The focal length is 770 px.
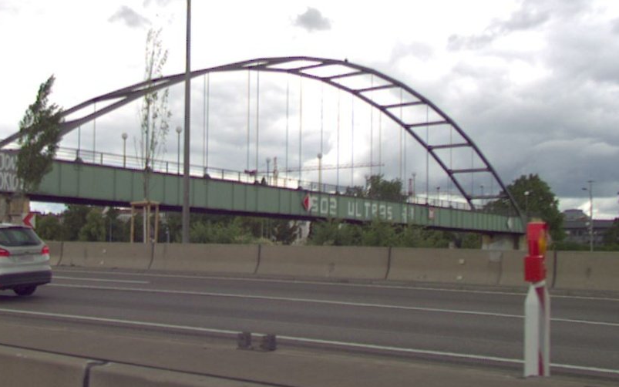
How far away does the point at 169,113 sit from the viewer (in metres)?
24.2

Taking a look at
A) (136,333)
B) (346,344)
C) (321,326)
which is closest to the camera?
(346,344)

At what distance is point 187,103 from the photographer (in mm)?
21998

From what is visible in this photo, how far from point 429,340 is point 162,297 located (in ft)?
21.6

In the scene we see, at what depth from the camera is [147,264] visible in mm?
21311

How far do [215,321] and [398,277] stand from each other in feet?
23.9

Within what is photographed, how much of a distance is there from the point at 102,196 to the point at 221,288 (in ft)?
100

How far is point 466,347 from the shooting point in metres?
9.17

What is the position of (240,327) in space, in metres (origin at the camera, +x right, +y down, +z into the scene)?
(-0.97, 1.80, 10.64)

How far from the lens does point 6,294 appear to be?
1261cm

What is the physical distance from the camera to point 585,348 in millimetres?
9211

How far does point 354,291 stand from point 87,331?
7.16m

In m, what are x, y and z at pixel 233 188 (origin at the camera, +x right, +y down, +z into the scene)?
(-5.58, -0.35, 55.81)

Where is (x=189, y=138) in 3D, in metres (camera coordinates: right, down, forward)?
(-3.48, -1.56, 22.00)

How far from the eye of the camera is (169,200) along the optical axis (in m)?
50.3

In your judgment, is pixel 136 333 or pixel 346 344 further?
pixel 136 333

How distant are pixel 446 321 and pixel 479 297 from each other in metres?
3.69

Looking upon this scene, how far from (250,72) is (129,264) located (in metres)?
46.5

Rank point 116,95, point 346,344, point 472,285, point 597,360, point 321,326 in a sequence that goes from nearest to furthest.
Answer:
point 597,360, point 346,344, point 321,326, point 472,285, point 116,95

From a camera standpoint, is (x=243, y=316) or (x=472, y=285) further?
(x=472, y=285)

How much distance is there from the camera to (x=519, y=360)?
27.3ft

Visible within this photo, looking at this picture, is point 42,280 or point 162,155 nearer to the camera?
point 42,280

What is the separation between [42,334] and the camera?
9810 mm
